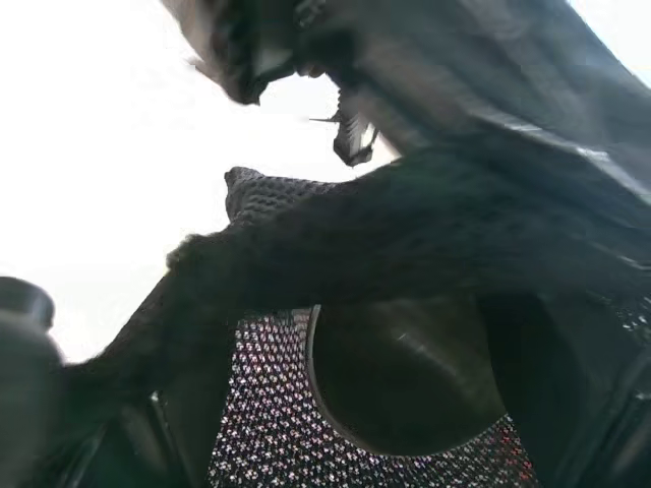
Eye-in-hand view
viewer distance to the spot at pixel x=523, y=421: 7.1 centimetres
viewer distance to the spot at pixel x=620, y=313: 5.5 centimetres
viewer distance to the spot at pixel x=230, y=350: 7.0 centimetres
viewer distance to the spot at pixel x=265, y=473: 17.4 centimetres
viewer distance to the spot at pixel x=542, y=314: 6.1 centimetres
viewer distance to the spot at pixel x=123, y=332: 6.2 centimetres
